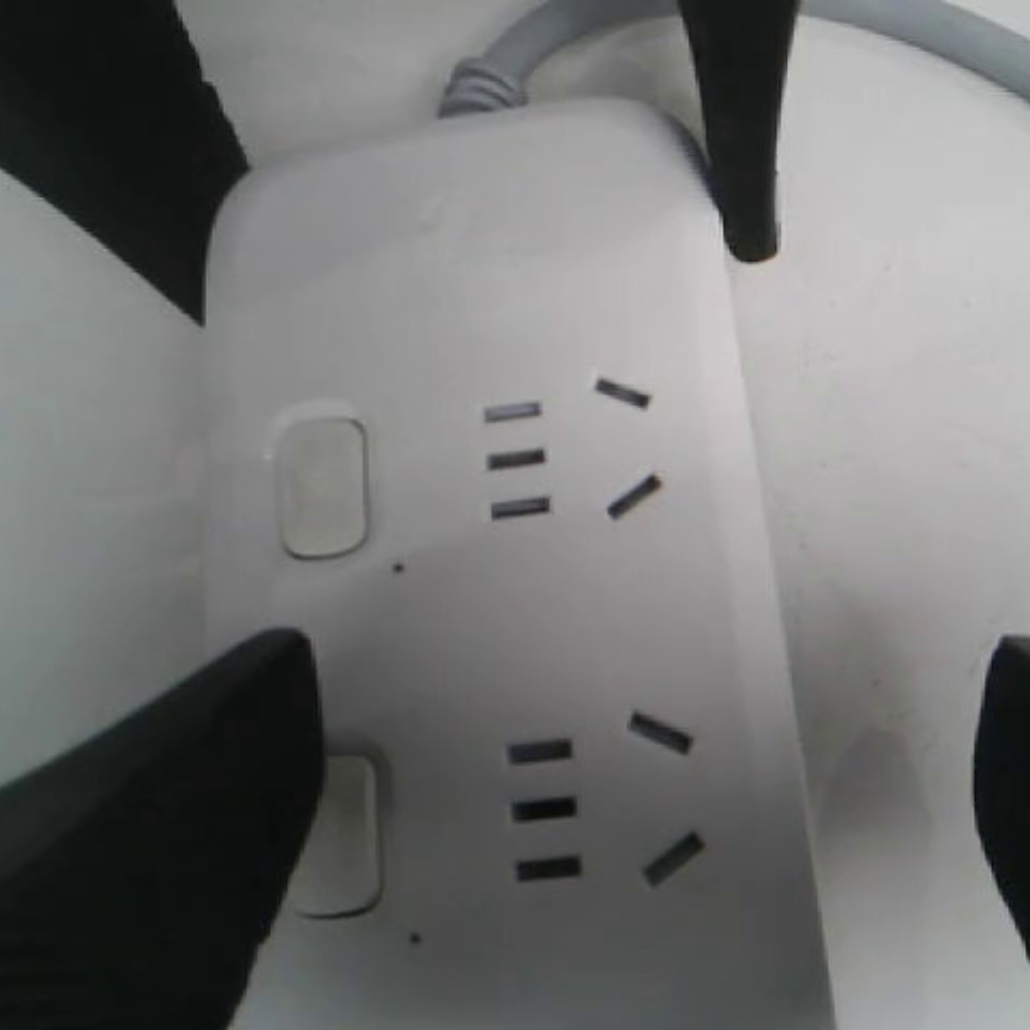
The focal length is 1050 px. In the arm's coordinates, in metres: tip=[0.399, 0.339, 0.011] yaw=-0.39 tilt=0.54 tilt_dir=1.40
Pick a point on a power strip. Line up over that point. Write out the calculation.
Power strip: at (481, 455)
Going straight down, the gripper lands at: (648, 765)
Gap right in the image ≈ -0.020 m
Gap up in the image ≈ 0.035 m
Image right, in the arm's axes = (cos(yaw), sin(yaw)) = (cos(-0.39), sin(-0.39)) = (0.925, -0.380)
Image up, in the arm's axes = (-sin(yaw), cos(yaw)) = (0.380, 0.925)
Move = gap right × image right + gap up × image up = -0.020 × (0.925, -0.380) + 0.035 × (0.380, 0.925) = (-0.005, 0.040) m
Target = tip + move = (0.399, 0.339) + (-0.005, 0.040) = (0.394, 0.379) m
Length of the move = √((-0.005)² + 0.040²) = 0.040 m
Lined up already (within 0.02 m)? 0.040 ≥ 0.02, so no
